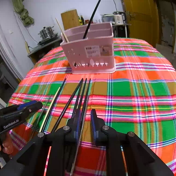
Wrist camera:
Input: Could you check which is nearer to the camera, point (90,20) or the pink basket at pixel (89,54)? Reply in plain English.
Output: Of point (90,20) and the pink basket at pixel (89,54), the one in front from the camera's view is point (90,20).
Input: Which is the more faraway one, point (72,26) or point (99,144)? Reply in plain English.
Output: Comparing how far point (72,26) and point (99,144) are from the camera, the farther is point (72,26).
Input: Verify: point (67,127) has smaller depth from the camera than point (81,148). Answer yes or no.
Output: yes
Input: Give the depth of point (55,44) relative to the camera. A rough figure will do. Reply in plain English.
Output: Relative to the camera, point (55,44) sits at a depth of 48 in.
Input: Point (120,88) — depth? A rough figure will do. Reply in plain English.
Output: In this image, the depth of point (120,88) is roughly 8 in.
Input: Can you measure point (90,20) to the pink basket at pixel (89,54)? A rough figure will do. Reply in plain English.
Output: A string stretched from point (90,20) to the pink basket at pixel (89,54) would measure 4 in.
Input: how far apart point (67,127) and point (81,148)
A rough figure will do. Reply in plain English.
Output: The 3D distance between point (67,127) and point (81,148) comes to 3 in.
